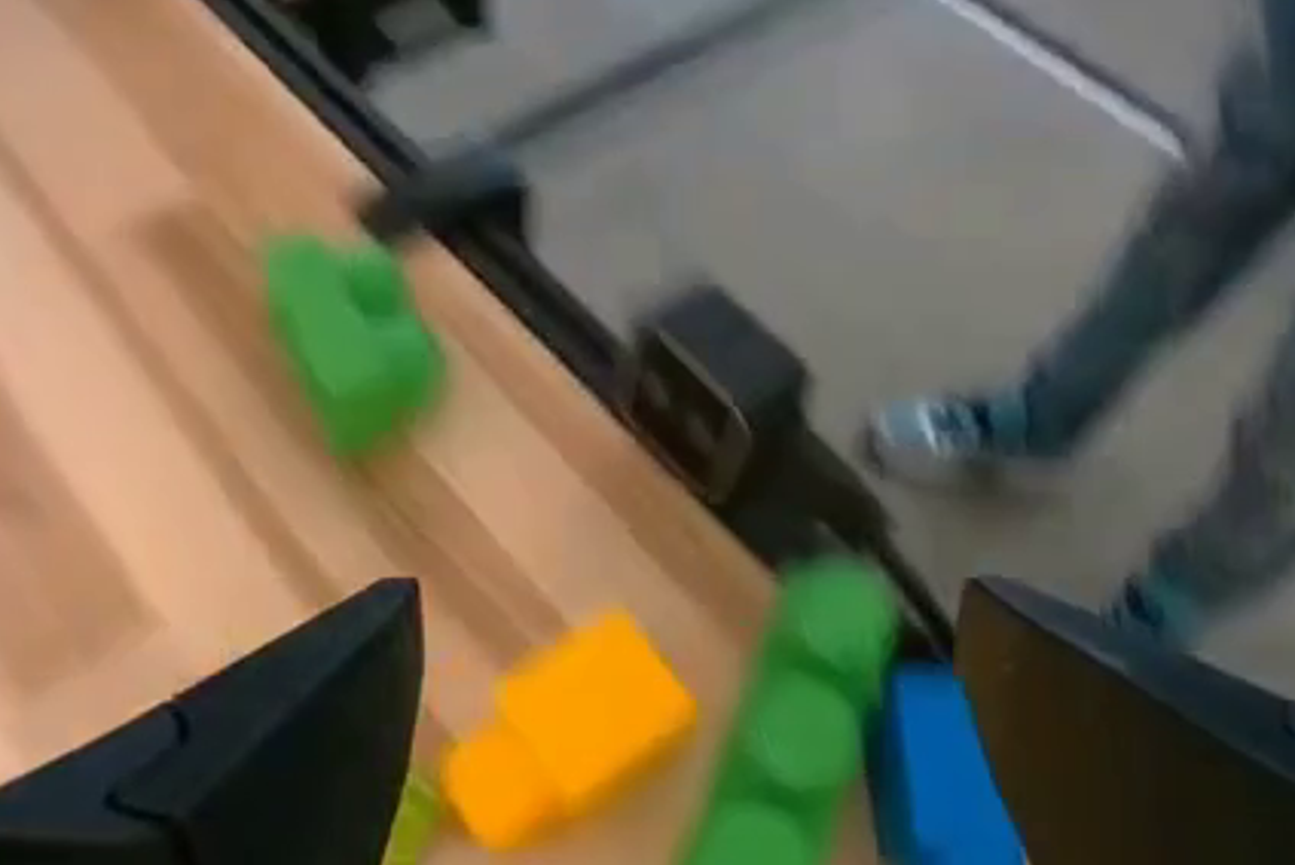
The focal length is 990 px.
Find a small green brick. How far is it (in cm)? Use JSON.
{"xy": [352, 343], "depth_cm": 28.0}
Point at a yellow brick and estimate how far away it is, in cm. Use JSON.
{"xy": [587, 719], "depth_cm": 22.7}
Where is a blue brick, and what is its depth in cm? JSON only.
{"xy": [948, 799], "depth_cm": 22.1}
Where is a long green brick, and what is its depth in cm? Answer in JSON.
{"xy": [762, 790], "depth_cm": 22.2}
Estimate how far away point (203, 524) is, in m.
0.282
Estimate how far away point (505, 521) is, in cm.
28.8
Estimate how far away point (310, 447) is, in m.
0.298
